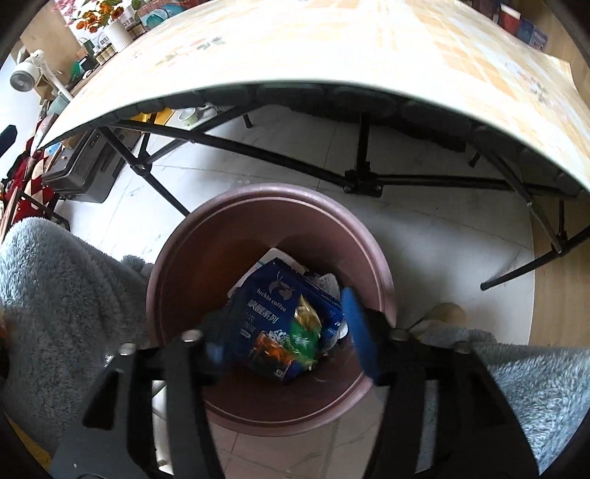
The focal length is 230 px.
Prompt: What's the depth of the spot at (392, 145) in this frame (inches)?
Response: 25.4

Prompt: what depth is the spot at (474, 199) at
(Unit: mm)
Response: 539

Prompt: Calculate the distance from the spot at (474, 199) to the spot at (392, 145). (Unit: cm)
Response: 32.0

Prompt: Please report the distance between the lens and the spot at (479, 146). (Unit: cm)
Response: 6.6

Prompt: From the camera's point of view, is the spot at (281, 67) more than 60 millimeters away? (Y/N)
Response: Y

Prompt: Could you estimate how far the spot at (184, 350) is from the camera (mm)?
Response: 68

